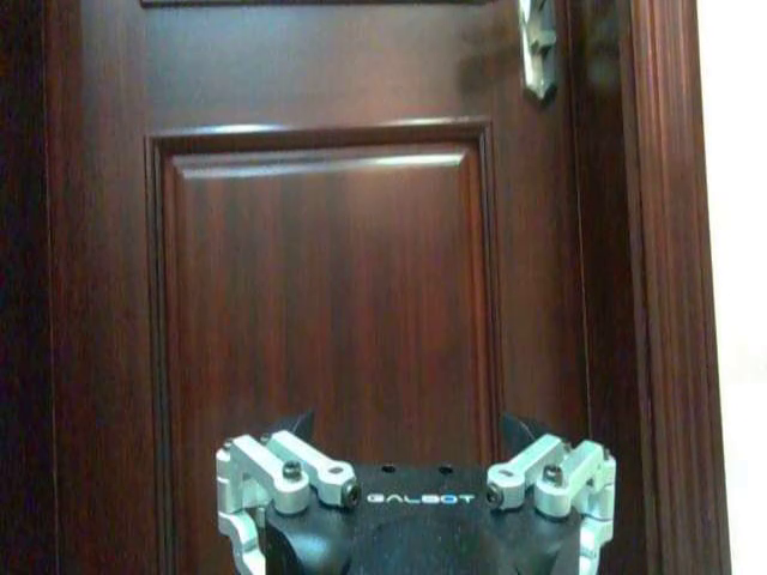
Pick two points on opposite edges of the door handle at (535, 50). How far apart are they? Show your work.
Real size: about 3.8 cm
Edges: (522, 51), (552, 49)
Apparent size = sqrt((552 - 522)^2 + (51 - 49)^2) = 30 px
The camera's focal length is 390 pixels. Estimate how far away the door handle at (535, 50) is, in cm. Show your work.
Distance = focal length * real size / apparent size = 390 * 3.8 / 30 = 49.4 cm
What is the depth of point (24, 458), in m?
0.424
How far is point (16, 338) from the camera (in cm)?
41.9
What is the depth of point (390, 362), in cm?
50.1
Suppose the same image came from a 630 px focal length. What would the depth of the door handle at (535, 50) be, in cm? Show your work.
Distance = focal length * real size / apparent size = 630 * 3.8 / 30 = 79.8 cm
